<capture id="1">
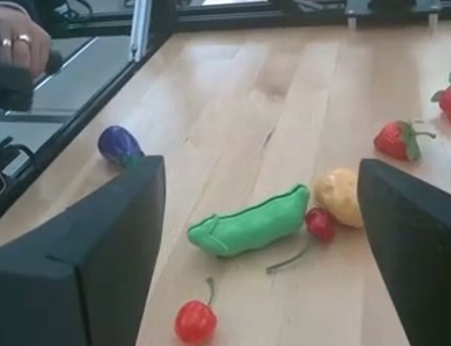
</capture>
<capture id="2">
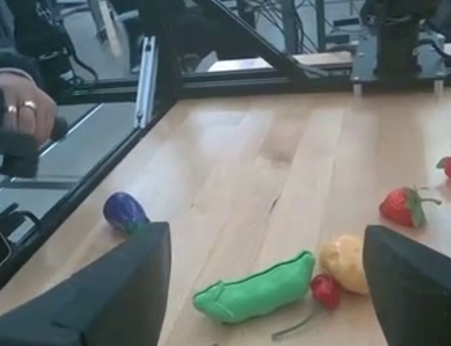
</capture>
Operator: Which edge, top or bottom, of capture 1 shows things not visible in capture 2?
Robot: bottom
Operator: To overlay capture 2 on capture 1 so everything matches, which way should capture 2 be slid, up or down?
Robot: up
